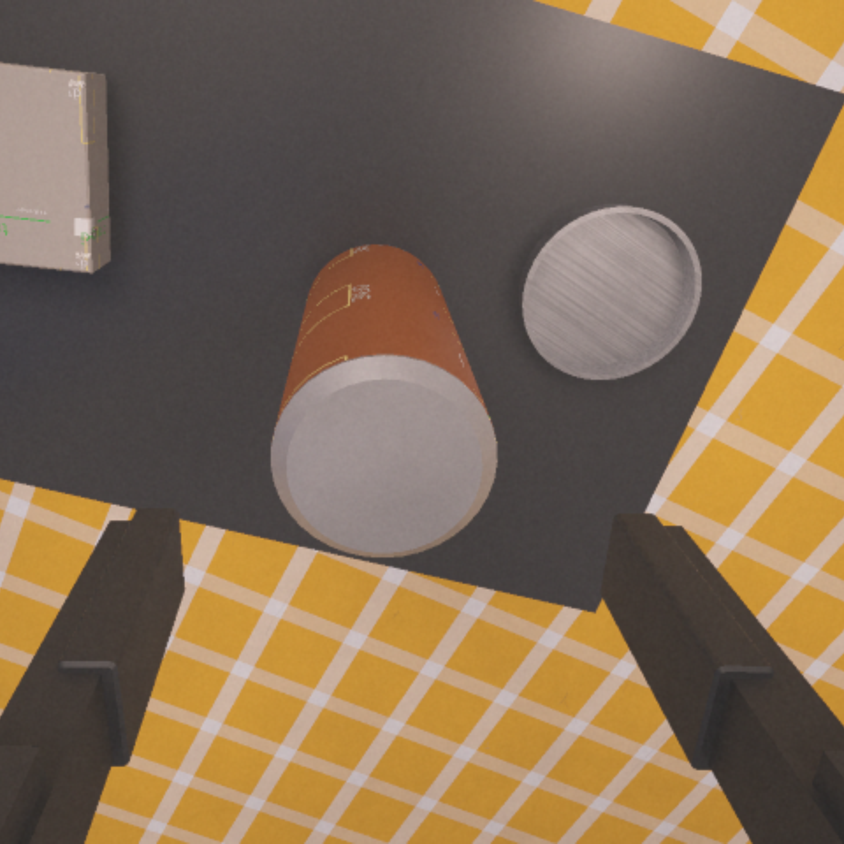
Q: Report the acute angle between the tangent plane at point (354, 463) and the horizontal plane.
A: about 0 degrees
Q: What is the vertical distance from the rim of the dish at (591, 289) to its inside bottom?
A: about 0.9 centimetres
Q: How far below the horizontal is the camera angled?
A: about 65 degrees
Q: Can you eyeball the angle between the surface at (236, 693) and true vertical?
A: about 90 degrees
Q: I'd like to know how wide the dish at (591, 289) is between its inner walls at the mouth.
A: about 6.1 centimetres
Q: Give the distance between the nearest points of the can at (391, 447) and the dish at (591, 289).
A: about 2.8 centimetres
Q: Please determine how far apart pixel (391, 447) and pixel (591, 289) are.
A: about 15.4 centimetres
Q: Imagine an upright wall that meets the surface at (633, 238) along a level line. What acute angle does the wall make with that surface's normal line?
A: about 0 degrees
